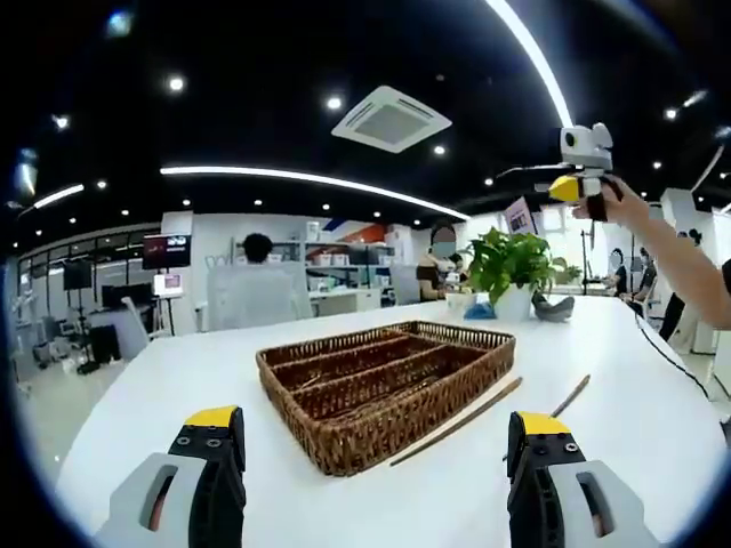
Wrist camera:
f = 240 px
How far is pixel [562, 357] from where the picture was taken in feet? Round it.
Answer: 1 foot
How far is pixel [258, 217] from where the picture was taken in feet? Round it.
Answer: 14 feet
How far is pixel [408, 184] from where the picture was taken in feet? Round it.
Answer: 13 feet
